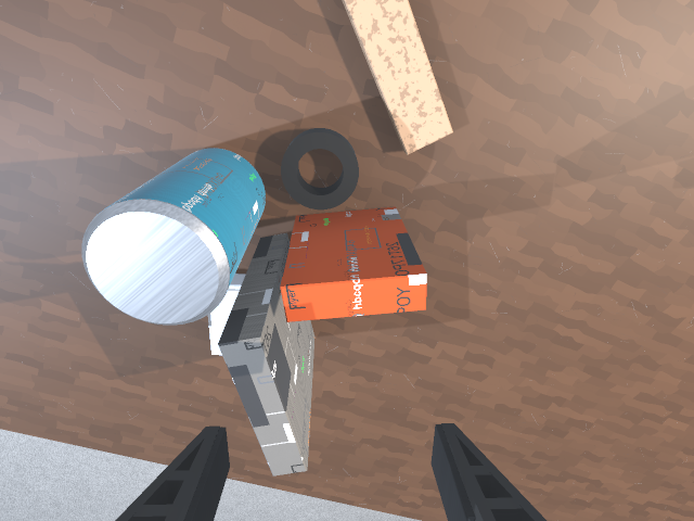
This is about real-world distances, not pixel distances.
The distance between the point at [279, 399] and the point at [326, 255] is 3.3 inches.
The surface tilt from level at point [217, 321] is 0°.
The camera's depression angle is 63°.
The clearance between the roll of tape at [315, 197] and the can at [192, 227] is 0.7 inches.
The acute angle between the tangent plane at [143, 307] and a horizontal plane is 0°.
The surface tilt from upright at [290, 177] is 90°.
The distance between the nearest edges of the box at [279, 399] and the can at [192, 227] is 0.4 inches.
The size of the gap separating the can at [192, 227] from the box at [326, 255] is 0.9 inches.
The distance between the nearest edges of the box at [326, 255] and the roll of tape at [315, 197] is 0.4 inches.
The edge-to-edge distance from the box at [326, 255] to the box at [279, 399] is 0.3 inches.
